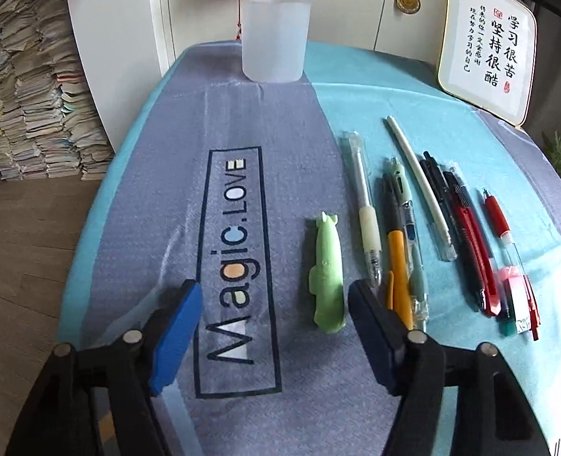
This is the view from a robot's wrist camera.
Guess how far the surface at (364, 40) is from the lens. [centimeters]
The depth is 52.2 centimeters.
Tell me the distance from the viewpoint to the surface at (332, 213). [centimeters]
Roughly 16.1 centimeters from the viewpoint.
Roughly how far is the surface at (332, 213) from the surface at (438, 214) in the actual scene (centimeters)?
Roughly 7.8 centimeters in a straight line.
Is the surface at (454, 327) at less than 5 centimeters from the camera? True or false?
false
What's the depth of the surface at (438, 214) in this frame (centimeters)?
I'd estimate 16.0 centimeters.
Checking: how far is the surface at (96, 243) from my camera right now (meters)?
Looks like 0.135 meters.
